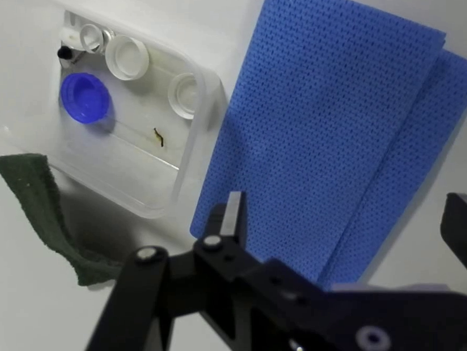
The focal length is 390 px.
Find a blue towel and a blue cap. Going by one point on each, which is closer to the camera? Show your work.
Blue towel: at (319, 130), depth ≈ 25.0 cm
Blue cap: at (85, 97), depth ≈ 31.0 cm
Comparison: 25.0 < 31.0
Answer: blue towel
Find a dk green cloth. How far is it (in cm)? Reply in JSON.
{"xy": [46, 209], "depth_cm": 28.1}
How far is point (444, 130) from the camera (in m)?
0.228
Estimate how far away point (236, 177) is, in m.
0.277
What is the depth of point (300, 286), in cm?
8.9
